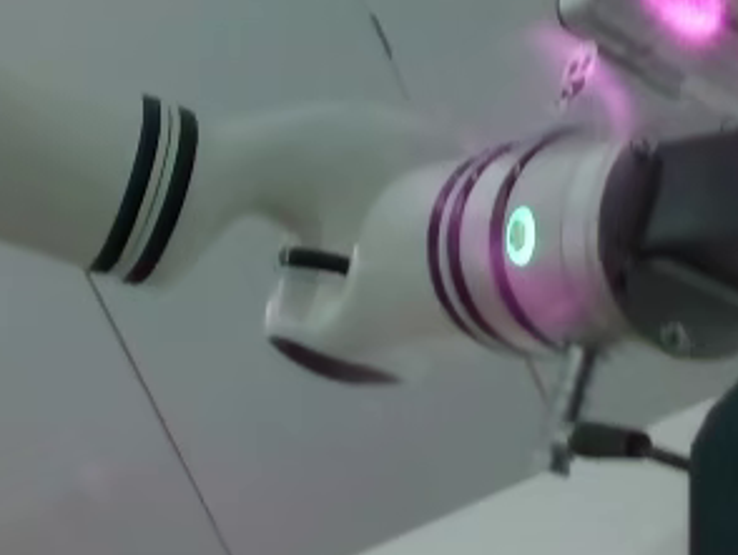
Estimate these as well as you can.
depth from camera for the spot at pixel 445,393
Answer in a sentence.

From the viewpoint of this photo, the spot at pixel 445,393 is 143.6cm away.

How far away from the viewer does the spot at pixel 21,207 sit? Answer in a sentence.

From where the picture was taken, the spot at pixel 21,207 is about 43.5cm away.

Under 70cm from the camera, the spot at pixel 686,48? Yes or no?

Yes.

Report the depth value at the spot at pixel 289,56. Tell me briefly.

The spot at pixel 289,56 sits 135.5cm from the camera.

What is the depth value of the spot at pixel 636,295? Answer in a sentence.

The picture puts the spot at pixel 636,295 at a depth of 29.8cm.

Estimate the camera's range to the spot at pixel 91,428. Answer in a sentence.

Along the camera's viewing axis, the spot at pixel 91,428 is 146.0cm out.

camera to the spot at pixel 445,214 distance pls
Answer in a sentence.

In this image, the depth of the spot at pixel 445,214 is roughly 36.9cm.

